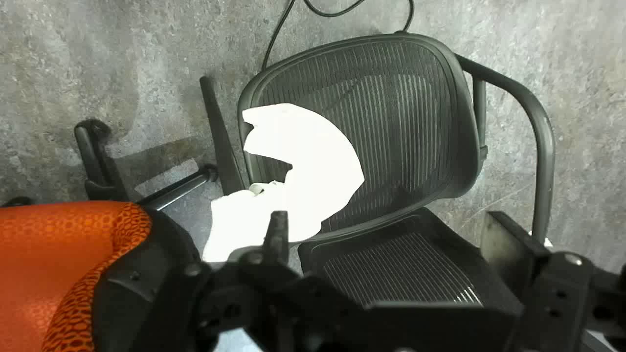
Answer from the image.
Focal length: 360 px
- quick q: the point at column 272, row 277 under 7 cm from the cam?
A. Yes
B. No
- B. No
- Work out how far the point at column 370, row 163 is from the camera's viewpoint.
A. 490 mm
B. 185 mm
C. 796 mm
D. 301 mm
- C. 796 mm
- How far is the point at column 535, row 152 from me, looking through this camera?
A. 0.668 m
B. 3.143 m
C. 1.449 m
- C. 1.449 m
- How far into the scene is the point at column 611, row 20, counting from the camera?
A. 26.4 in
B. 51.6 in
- B. 51.6 in
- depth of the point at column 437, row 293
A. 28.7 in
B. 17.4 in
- A. 28.7 in
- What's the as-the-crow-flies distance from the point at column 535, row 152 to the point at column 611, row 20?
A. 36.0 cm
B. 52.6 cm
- B. 52.6 cm
